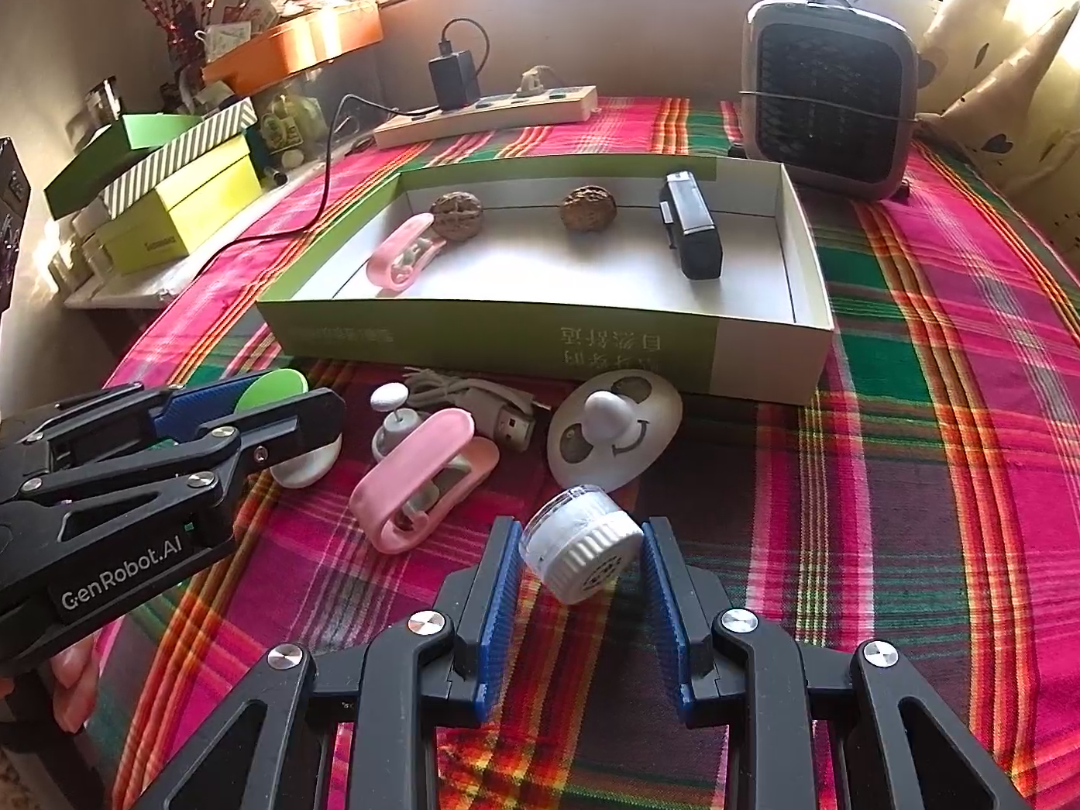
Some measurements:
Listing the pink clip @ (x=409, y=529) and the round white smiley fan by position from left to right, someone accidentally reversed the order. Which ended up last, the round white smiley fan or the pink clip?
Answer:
the pink clip
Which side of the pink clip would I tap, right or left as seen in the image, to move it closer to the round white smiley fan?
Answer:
left
